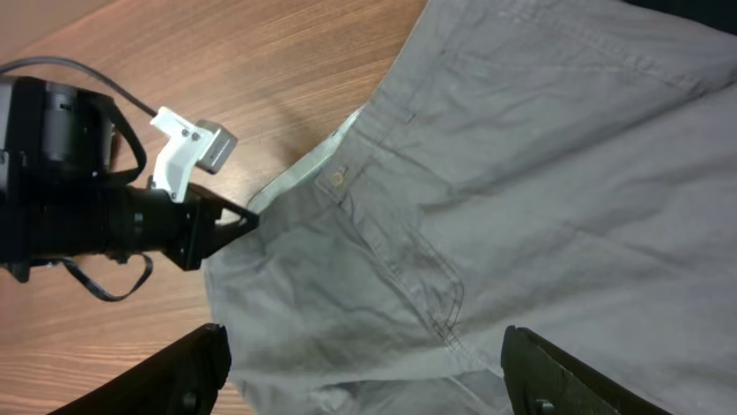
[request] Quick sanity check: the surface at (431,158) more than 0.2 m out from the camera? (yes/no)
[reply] Yes
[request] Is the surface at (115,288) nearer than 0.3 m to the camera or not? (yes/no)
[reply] No
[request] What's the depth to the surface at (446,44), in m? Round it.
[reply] 0.37
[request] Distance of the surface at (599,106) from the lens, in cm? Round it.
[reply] 31
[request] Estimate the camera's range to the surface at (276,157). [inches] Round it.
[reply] 17
